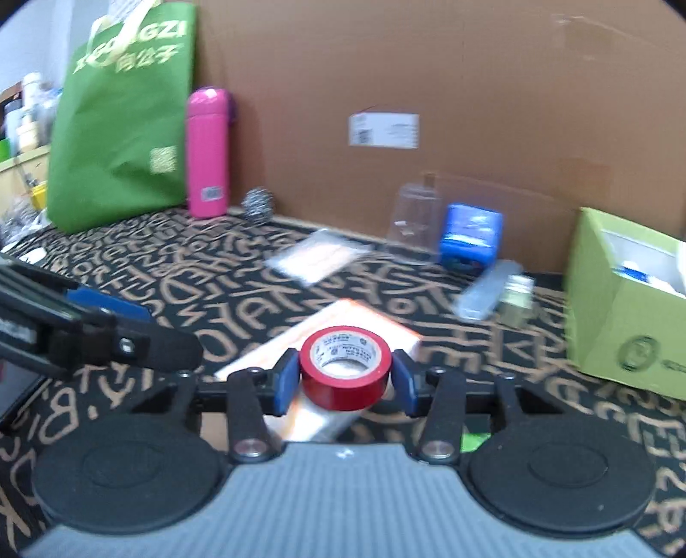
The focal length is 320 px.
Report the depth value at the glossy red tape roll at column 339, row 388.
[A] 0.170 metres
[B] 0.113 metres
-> [B]
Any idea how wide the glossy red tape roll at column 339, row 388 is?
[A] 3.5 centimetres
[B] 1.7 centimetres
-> [A]
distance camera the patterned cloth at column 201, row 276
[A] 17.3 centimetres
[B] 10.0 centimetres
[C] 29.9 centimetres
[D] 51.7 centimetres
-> [C]
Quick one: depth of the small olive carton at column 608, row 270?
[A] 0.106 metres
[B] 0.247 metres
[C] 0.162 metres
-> [C]
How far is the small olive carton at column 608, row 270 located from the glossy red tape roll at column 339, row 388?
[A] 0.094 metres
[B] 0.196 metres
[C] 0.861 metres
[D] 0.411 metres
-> [B]
